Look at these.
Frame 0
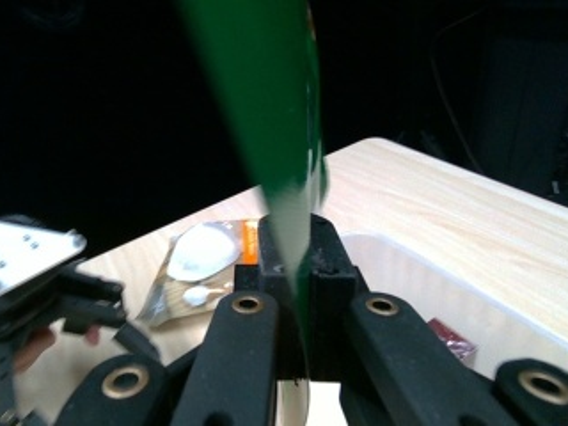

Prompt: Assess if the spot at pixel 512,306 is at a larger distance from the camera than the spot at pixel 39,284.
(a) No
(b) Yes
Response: b

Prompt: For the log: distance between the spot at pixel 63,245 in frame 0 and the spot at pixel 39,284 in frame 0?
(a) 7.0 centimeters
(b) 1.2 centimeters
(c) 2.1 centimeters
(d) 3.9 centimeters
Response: d

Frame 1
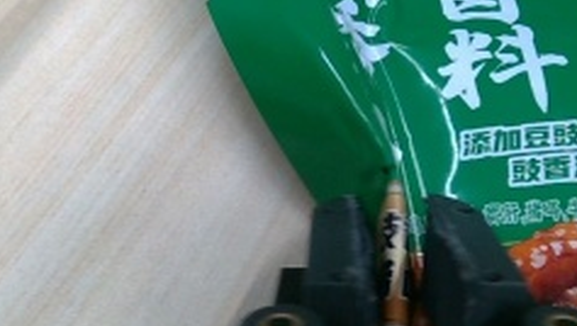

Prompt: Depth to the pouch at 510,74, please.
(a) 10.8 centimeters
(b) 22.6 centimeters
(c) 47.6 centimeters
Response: a

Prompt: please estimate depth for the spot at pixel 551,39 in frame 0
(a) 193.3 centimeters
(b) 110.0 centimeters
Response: b

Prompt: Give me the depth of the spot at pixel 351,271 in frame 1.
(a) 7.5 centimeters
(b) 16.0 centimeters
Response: a

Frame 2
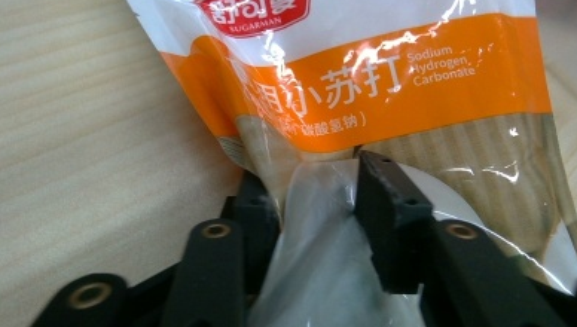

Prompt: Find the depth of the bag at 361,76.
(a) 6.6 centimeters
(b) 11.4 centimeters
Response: b

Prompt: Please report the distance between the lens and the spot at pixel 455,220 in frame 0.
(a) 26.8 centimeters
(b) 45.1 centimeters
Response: b

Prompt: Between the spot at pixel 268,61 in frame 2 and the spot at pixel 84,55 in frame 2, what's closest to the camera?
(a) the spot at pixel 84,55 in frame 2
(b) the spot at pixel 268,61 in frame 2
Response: b

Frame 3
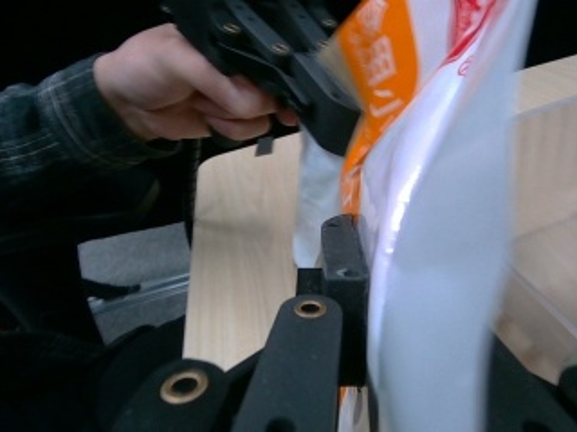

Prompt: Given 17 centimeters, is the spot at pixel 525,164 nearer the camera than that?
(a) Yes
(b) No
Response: b

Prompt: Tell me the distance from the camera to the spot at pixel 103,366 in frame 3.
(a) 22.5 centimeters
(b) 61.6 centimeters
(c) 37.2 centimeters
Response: c

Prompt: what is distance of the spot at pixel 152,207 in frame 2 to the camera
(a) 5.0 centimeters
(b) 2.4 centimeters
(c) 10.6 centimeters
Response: c

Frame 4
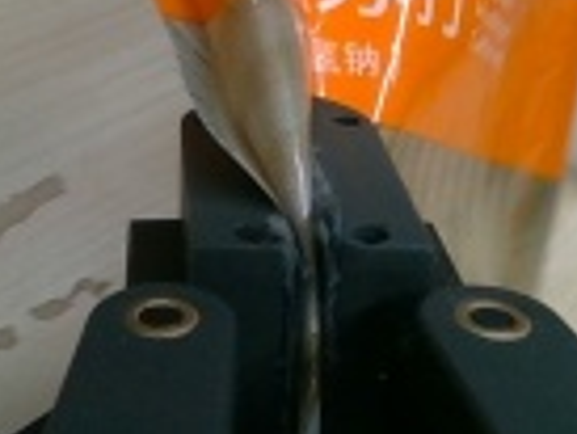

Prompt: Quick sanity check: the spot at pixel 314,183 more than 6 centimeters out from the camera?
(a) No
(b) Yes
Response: b

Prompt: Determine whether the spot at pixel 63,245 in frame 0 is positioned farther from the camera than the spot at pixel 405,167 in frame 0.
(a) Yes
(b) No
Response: b

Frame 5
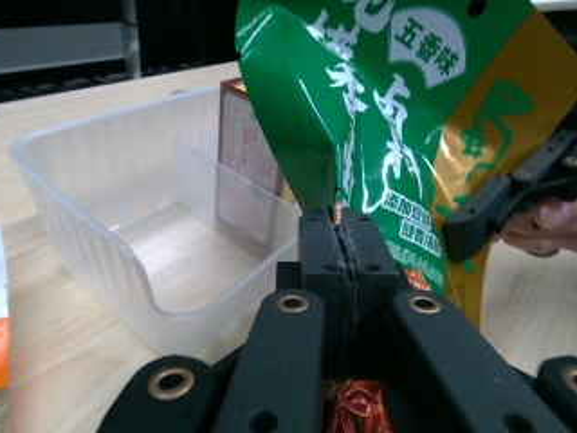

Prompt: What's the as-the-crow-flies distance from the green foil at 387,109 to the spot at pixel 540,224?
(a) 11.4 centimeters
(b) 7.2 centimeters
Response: a

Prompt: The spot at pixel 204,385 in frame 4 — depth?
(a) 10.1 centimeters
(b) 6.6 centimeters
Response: b

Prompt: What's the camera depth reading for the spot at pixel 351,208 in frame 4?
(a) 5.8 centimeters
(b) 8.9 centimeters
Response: b

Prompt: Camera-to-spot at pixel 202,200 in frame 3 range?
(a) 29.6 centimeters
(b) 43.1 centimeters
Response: b

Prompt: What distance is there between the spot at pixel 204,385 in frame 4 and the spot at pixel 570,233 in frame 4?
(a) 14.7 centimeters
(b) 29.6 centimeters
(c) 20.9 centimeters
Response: c

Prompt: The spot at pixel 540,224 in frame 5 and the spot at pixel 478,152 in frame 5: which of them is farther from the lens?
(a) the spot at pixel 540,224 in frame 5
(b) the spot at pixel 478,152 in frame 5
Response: a

